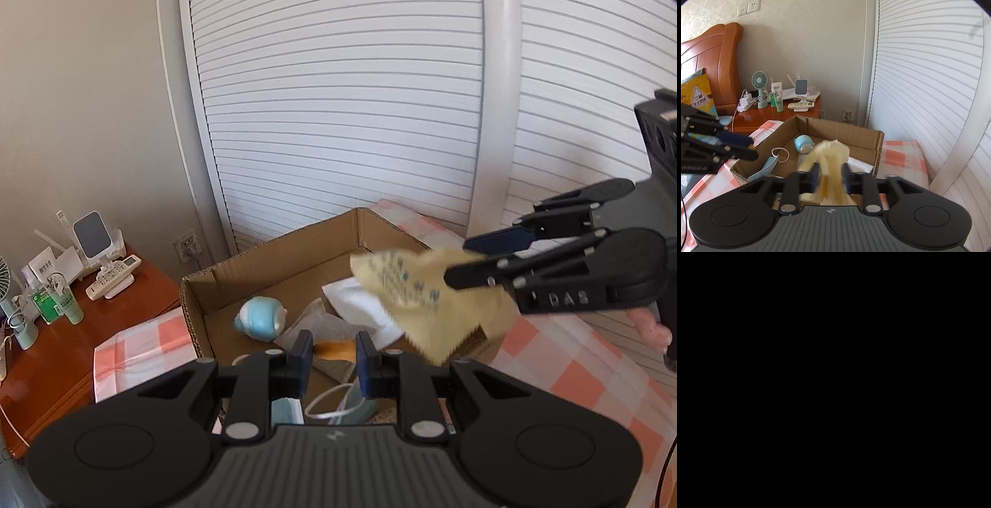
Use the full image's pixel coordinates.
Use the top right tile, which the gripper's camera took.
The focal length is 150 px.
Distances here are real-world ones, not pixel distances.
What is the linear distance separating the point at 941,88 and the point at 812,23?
2.559 feet

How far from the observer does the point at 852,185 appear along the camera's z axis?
0.10m

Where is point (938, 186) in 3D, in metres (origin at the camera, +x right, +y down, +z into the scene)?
(0.248, 0.126, 0.254)

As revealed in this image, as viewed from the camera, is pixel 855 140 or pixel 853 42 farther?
pixel 853 42

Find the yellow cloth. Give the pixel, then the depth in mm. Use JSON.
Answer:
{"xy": [830, 155], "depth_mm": 152}

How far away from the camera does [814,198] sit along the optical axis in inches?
5.03

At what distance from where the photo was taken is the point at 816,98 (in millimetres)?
804

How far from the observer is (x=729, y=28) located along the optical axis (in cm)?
52.2

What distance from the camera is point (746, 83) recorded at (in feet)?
2.79

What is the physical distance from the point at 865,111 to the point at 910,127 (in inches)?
21.96

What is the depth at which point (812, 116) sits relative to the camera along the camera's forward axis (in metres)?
0.67

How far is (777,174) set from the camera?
11.71 inches

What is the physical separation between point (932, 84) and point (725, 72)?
0.97 metres

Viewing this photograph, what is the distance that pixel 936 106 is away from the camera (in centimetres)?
31.9

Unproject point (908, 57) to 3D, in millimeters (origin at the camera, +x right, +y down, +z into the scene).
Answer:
(278, -277, 427)

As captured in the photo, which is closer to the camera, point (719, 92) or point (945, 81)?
point (945, 81)

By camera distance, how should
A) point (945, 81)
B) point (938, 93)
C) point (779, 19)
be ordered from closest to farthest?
point (945, 81) < point (938, 93) < point (779, 19)

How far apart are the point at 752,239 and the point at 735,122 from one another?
75.9cm
